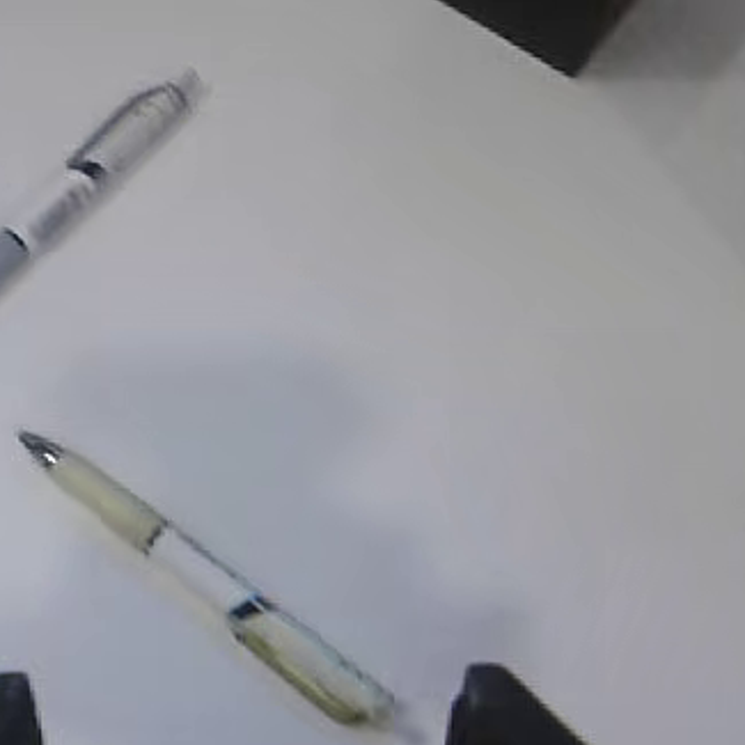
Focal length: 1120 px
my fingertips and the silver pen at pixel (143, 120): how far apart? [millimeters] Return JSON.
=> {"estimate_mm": 317}
